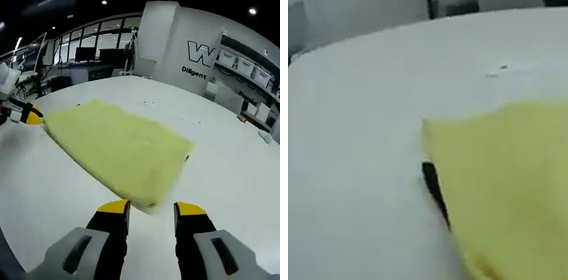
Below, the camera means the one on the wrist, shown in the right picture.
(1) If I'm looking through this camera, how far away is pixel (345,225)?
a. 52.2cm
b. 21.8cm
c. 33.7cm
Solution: b.
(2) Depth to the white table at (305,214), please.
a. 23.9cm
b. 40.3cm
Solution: a.
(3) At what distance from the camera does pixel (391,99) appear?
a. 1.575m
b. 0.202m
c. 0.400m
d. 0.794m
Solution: c.
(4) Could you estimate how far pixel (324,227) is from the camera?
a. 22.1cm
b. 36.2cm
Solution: a.
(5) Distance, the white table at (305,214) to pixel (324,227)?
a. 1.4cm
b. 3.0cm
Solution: b.
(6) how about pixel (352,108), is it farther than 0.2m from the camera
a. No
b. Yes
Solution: b.
